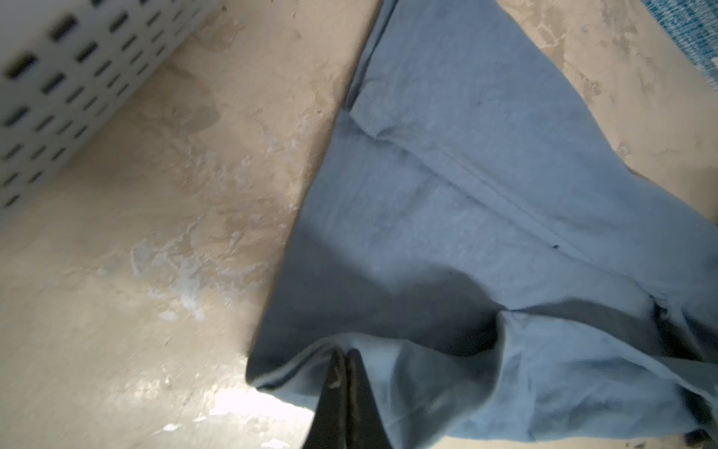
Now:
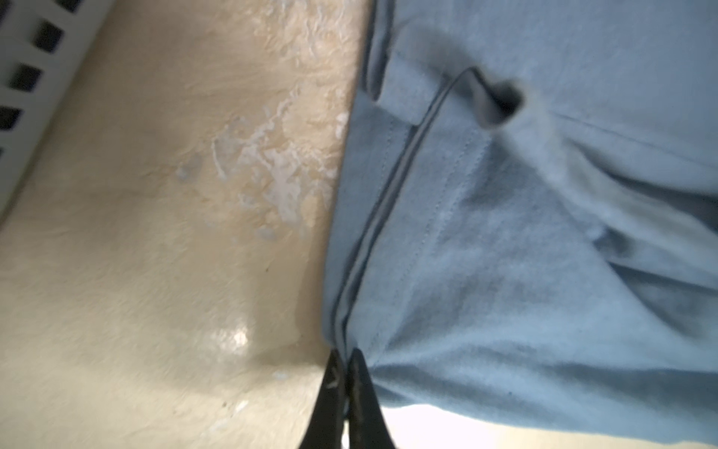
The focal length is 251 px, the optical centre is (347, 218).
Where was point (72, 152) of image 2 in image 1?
[3, 256]
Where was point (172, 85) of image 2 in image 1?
[103, 209]
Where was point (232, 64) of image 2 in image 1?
[154, 197]
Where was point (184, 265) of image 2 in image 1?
[93, 343]
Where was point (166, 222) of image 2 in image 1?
[82, 309]
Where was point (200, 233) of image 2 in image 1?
[111, 317]
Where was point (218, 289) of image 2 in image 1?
[122, 360]
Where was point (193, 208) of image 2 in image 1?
[108, 298]
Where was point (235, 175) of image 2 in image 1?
[148, 273]
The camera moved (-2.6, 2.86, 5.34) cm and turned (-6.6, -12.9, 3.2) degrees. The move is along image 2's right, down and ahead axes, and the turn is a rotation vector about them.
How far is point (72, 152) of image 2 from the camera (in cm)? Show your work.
In image 1: (3, 256)
Lens distortion: small
With the camera's turn undone = (3, 256) rotated by (6.6, 12.9, -3.2) degrees = (133, 235)
Shift in y = 235 - 152 = 83 px
Pixels from centre = 235 - 218 = 17 px
Depth = (focal length * move down - pixels from centre * move ahead) / shift = (251 * 2.86 - 17 * 5.34) / 83 = (717.86 - 90.78) / 83 = 627.08 / 83 = 7.6 cm
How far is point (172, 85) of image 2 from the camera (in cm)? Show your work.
In image 1: (103, 209)
Lens distortion: small, but non-square pixels can throw off triangulation
Estimated depth: about 8.4 cm
